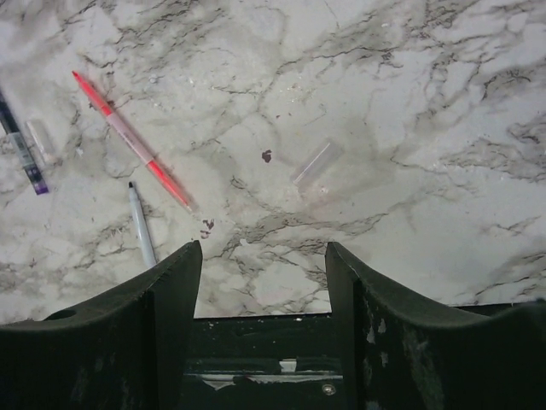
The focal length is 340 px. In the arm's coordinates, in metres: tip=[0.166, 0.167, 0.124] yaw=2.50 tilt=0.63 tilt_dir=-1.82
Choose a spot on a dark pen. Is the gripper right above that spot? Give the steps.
Dark pen: pixel (19, 145)
Going straight down, the gripper lands at: (309, 190)
Gap right in the picture ≈ -0.262 m
Gap up in the picture ≈ 0.034 m
Picture right, in the arm's axes = (cos(yaw), sin(yaw)) = (cos(2.50), sin(2.50)) = (-0.801, 0.598)
Picture up, in the arm's axes = (-sin(yaw), cos(yaw)) = (-0.598, -0.801)
Move = gap right * picture right + gap up * picture up = -0.262 * (-0.801, 0.598) + 0.034 * (-0.598, -0.801) = (0.190, -0.184) m
New position = tip + move = (0.166, 0.167) + (0.190, -0.184) = (0.356, -0.017) m
Distance to move = sqrt(0.190^2 + (-0.184)^2) = 0.264 m
Lined up (within 0.02 m)? 0.264 >= 0.02, so no
